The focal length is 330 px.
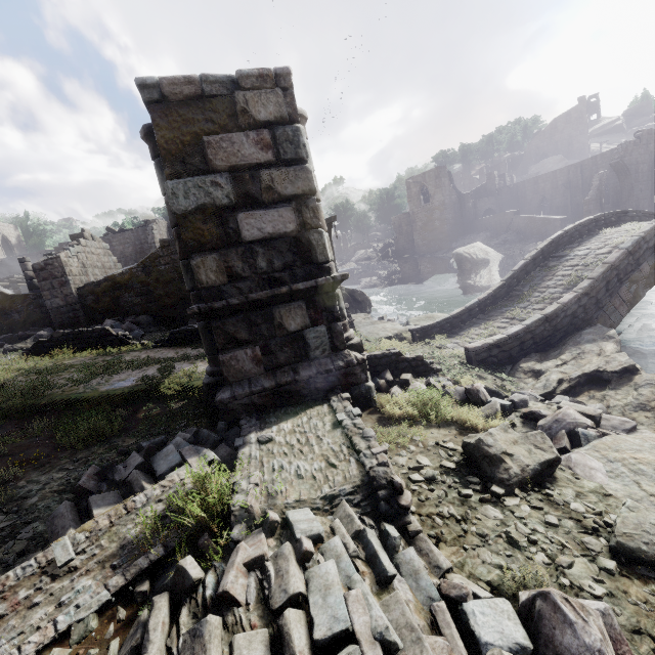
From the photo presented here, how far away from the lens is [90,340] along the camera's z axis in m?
11.5

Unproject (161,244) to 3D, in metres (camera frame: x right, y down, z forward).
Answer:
(-8.20, -4.11, 16.14)

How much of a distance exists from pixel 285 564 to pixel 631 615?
3.00 metres

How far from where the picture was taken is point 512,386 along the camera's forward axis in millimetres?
9242

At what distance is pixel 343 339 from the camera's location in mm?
6832

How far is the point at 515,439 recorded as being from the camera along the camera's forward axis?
489 cm

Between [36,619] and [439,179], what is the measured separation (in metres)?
51.9

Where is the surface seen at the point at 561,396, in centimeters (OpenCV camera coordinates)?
(544, 161, 762)

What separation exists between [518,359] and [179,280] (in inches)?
598

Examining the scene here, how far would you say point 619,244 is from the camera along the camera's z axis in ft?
40.2

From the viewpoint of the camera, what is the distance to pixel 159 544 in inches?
141

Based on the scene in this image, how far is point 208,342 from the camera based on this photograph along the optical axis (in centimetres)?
680

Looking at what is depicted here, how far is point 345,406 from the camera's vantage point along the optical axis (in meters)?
5.84

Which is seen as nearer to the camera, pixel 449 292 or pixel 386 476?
pixel 386 476

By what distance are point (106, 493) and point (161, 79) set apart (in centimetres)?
634

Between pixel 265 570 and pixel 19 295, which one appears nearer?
pixel 265 570

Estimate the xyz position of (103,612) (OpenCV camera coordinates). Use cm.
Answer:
(-214, 272, 313)

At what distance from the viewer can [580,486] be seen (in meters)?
4.43

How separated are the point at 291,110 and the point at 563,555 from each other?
749 centimetres

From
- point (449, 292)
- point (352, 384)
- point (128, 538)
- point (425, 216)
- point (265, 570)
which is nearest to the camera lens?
point (265, 570)

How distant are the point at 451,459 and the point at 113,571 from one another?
4.47 m

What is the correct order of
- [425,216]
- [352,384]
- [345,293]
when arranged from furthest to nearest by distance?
[425,216]
[345,293]
[352,384]

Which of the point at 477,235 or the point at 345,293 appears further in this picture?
the point at 477,235
